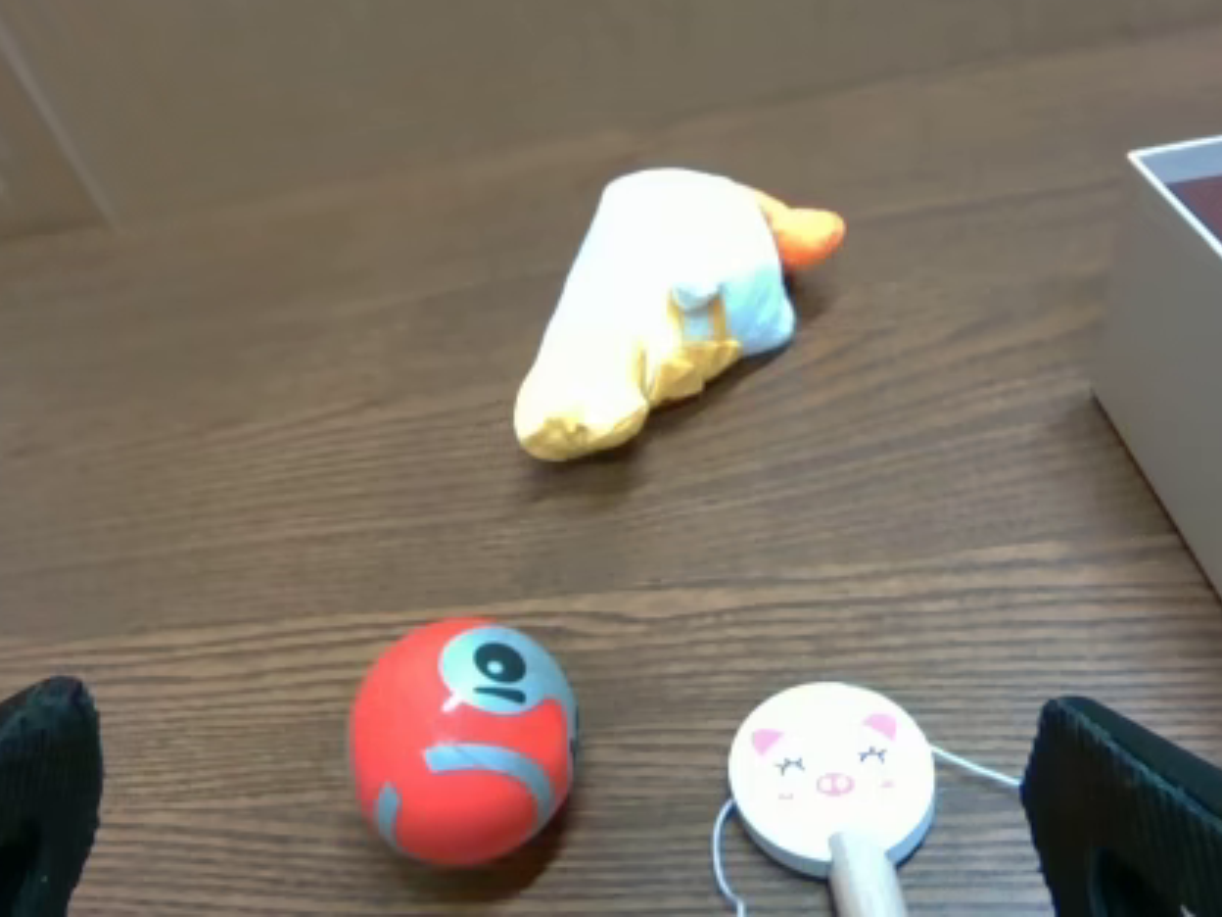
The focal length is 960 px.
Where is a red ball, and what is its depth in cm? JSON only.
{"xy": [465, 715], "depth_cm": 22.1}
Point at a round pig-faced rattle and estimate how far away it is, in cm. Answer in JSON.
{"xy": [832, 753], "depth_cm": 24.0}
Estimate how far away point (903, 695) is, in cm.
25.9
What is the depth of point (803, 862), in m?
0.223
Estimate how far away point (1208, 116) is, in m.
0.458
